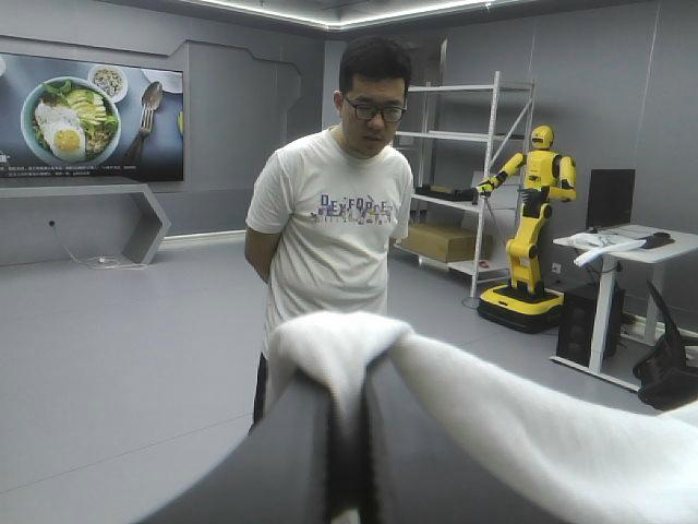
From where the picture was taken, point [692, 31] is about 369 centimeters away.
From the lens, point [343, 99] is about 128 centimeters away.
The distance from the camera to point [108, 224] is 510 centimeters.
distance from point [168, 127] to point [343, 99] is roughly 451 centimeters
The z-distance from the camera to point [468, 270] is 523 centimeters.
The image puts point [168, 127] at a depth of 537 centimeters.
